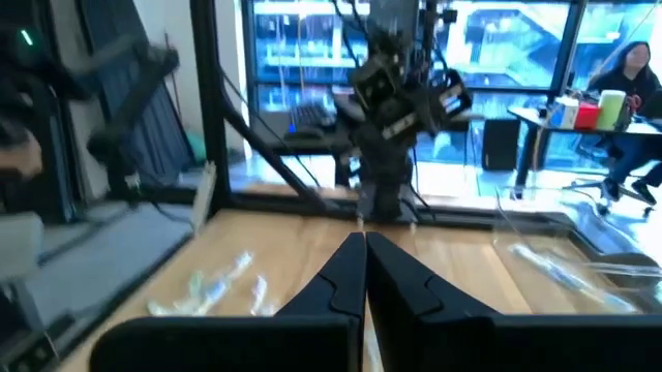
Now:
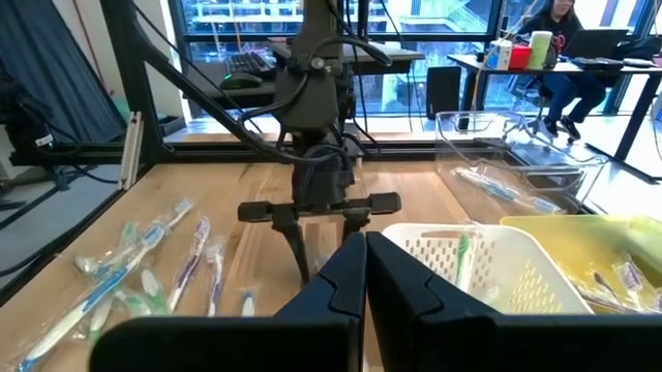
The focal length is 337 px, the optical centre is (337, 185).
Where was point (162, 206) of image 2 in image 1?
[225, 257]
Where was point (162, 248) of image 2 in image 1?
[223, 303]
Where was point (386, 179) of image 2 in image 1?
[439, 248]
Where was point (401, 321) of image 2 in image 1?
on the gripper
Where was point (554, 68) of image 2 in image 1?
[628, 129]
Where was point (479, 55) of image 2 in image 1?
[542, 111]
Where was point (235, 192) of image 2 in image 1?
[291, 249]
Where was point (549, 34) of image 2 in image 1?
[622, 95]
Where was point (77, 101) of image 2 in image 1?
[156, 133]
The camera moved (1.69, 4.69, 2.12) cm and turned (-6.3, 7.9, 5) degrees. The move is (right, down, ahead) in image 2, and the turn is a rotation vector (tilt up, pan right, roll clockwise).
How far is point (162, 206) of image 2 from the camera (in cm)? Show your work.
Match in image 1: (225, 257)
Lens distortion: small
Corrected for the turn = (225, 257) rotated by (6.3, -7.9, -5) degrees = (179, 234)
Parallax in y = 234 - 206 = 28 px
Pixels from centre = 234 - 185 = 49 px
Depth = (focal length * move down - pixels from centre * move ahead) / parallax = (337 * 4.69 - 49 * 2.12) / 28 = (1580.53 - 103.88) / 28 = 1476.65 / 28 = 52.7 cm
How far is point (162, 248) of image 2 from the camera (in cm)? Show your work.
Match in image 1: (223, 303)
Lens distortion: small
Corrected for the turn = (223, 303) rotated by (6.3, -7.9, -5) degrees = (183, 280)
Parallax in y = 280 - 248 = 32 px
Pixels from centre = 280 - 185 = 95 px
Depth = (focal length * move down - pixels from centre * move ahead) / parallax = (337 * 4.69 - 95 * 2.12) / 32 = (1580.53 - 201.4) / 32 = 1379.13 / 32 = 43.1 cm
